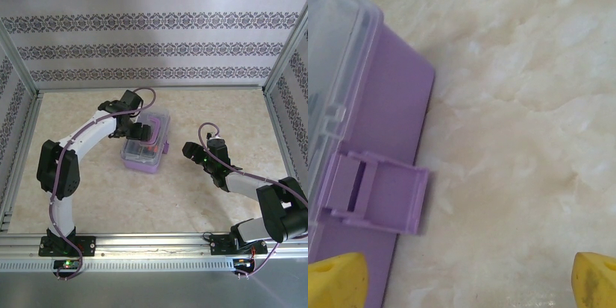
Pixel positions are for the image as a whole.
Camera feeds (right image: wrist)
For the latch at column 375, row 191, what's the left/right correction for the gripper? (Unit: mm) The left-right offset of the latch at column 375, row 191 with respect to the end effector is 59 mm left.
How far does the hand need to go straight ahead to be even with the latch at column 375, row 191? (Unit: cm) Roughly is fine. Measured along the approach axis, the fingertips are short of the latch at column 375, row 191 by 9 cm.
